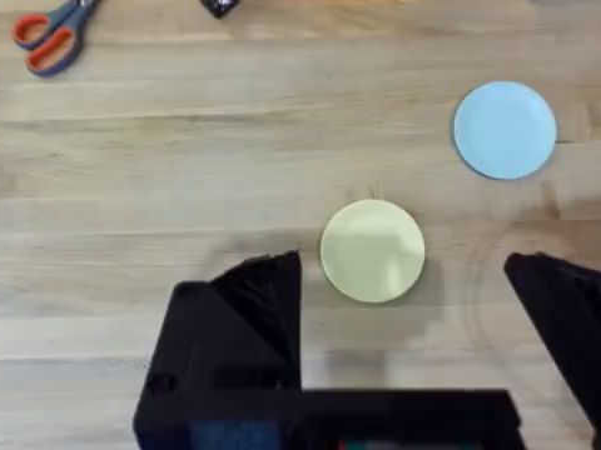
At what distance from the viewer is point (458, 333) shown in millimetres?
504

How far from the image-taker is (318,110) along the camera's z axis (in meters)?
0.533

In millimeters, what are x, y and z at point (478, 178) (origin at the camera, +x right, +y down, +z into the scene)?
(204, -54, 521)

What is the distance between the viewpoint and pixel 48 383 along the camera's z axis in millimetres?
505

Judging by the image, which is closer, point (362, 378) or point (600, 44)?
point (362, 378)

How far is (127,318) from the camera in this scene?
51.1 centimetres

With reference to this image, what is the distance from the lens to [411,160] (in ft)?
1.722

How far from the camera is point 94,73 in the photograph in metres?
0.542

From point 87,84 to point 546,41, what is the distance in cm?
54.4

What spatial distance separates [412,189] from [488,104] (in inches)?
5.20

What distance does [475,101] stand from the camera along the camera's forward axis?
52.5cm

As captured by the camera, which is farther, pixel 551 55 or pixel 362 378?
pixel 551 55

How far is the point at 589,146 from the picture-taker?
523 mm

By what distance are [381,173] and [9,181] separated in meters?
0.430

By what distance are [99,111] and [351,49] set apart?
305mm

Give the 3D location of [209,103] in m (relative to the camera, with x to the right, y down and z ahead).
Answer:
(-0.106, -0.143, 0.536)

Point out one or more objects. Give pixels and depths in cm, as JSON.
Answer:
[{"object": "pale cream-yellow plate", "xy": [373, 251], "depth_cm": 51.4}, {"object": "light blue plate", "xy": [505, 129], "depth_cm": 52.2}]
